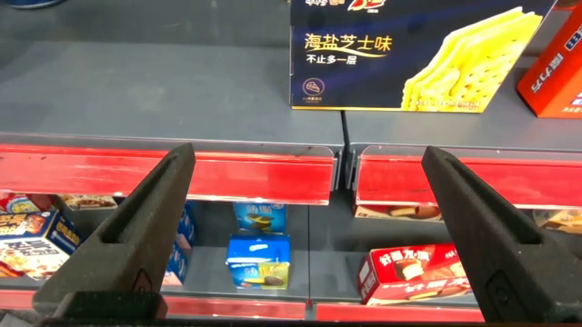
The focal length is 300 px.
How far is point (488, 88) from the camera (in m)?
0.23
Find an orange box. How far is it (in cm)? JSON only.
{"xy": [555, 63], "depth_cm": 22.8}
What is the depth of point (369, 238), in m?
0.60
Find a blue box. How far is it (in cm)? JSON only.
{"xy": [399, 54], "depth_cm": 21.0}
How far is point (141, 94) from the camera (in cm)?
26.3
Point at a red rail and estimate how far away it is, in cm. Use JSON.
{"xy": [255, 168], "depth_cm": 22.5}
